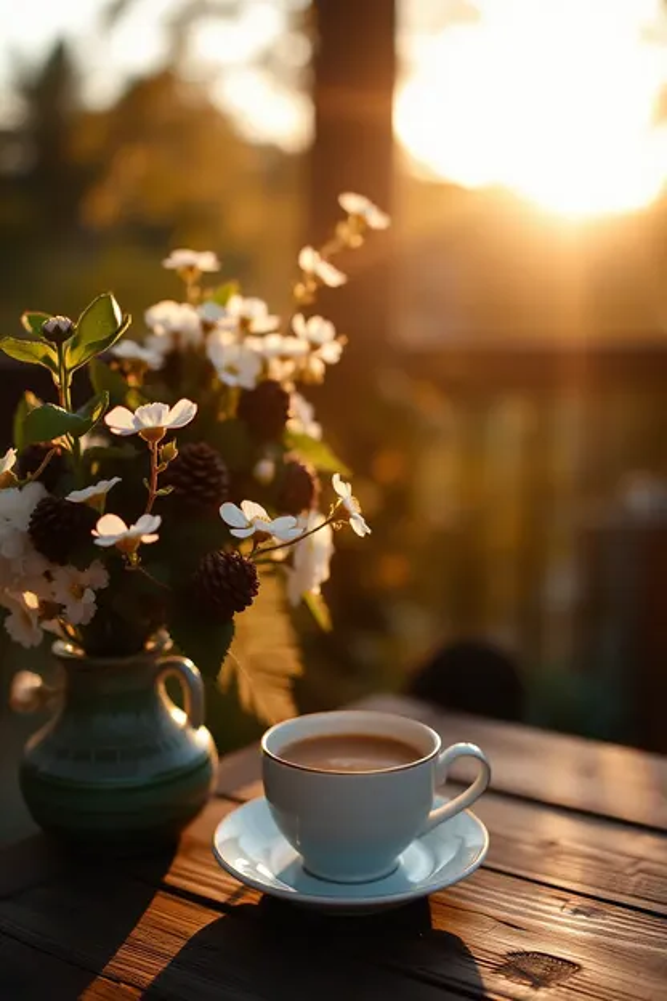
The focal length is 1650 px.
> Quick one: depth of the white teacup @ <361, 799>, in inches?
33.6 in
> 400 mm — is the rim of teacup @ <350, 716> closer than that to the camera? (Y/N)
N
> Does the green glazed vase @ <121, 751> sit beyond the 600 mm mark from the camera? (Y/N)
Y
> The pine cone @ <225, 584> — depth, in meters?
0.833 m
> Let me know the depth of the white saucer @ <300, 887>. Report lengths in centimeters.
87.8 cm
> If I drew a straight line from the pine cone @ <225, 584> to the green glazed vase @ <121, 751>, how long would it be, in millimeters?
165 mm
